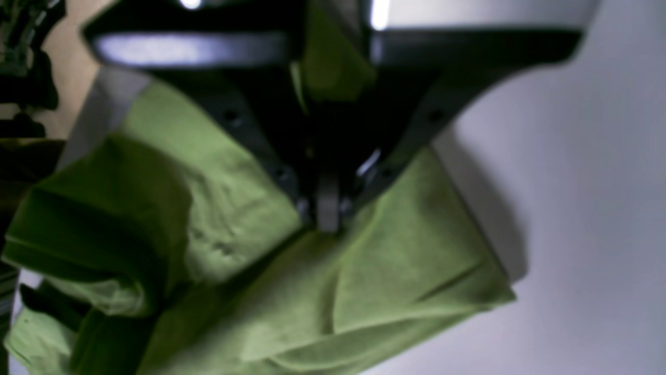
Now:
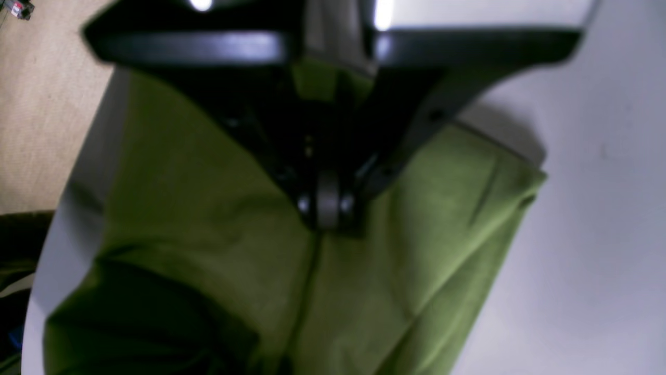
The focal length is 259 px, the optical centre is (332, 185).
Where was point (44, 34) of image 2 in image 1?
out of view
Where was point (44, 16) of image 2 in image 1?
out of view
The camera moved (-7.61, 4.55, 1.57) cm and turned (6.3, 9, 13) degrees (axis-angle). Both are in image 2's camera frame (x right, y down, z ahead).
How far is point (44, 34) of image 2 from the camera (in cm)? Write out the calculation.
In image 1: out of view, so can't triangulate
Depth by eye ≈ 78.3 cm
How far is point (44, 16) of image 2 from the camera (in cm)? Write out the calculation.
In image 1: out of view, so can't triangulate
Depth by eye ≈ 78.0 cm
